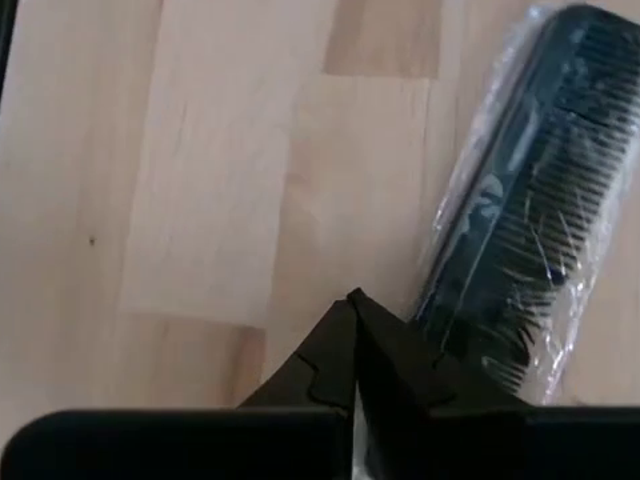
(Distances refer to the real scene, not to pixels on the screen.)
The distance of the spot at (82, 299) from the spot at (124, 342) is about 0.017 meters.
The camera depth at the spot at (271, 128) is 0.114 meters.
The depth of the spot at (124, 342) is 0.117 meters.
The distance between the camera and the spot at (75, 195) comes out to 0.119 meters.
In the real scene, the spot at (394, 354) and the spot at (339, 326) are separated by 0.015 meters, point to point.
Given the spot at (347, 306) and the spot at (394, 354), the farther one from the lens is the spot at (347, 306).
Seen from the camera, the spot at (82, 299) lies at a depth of 0.119 meters.
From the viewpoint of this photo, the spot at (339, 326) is 0.087 meters away.
